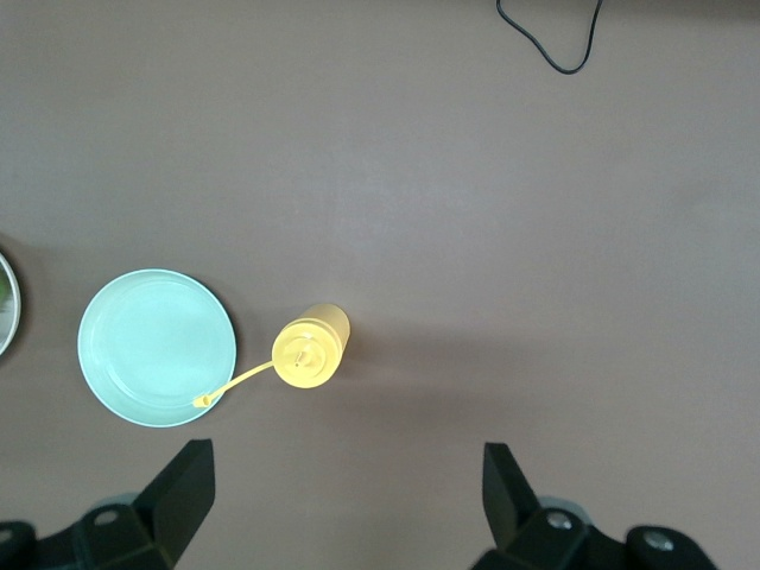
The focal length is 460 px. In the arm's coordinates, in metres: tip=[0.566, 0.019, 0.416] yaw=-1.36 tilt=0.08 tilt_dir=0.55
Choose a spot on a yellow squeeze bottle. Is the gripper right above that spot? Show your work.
Yellow squeeze bottle: at (311, 346)
Spot straight below the gripper: (380, 320)
Offset right in the image ~ -0.058 m
Offset up in the image ~ -0.002 m
Image right, in the arm's axes = (cos(yaw), sin(yaw)) = (cos(-1.36), sin(-1.36)) = (0.209, -0.978)
Image up, in the arm's axes = (-sin(yaw), cos(yaw)) = (0.978, 0.209)
Move = offset right * image right + offset up * image up = -0.058 * (0.209, -0.978) + (-0.002) * (0.978, 0.209) = (-0.014, 0.056) m
New position = tip + move = (0.566, 0.019) + (-0.014, 0.056) = (0.552, 0.075) m
Distance to move = sqrt((-0.014)**2 + 0.056**2) = 0.058 m
Lined up (within 0.02 m)? 0.058 >= 0.02, so no
